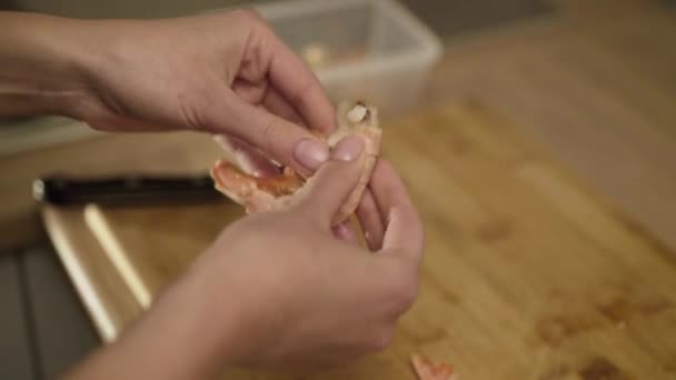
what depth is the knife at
Roughly 655 millimeters.
